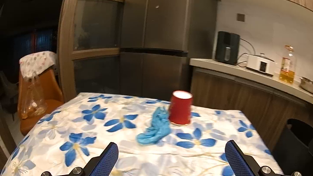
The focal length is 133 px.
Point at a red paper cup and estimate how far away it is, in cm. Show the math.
Pixel: (180, 107)
Edges: (178, 125), (182, 90)
Size in pixels = √((182 − 178)² + (125 − 90)²) = 35 px
Physical size ≈ 10.0 cm
Depth = focal length × physical size / size in pixels = 133 × 10.0 / 35 = 38.0 cm
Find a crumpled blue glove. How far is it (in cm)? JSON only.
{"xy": [155, 128], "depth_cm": 30.6}
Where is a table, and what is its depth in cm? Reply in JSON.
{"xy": [65, 124], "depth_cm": 28.2}
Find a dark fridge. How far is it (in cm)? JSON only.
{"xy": [151, 29], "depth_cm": 88.0}
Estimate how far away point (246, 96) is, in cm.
80.0
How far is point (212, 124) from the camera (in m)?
0.41
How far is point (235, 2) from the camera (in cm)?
97.5
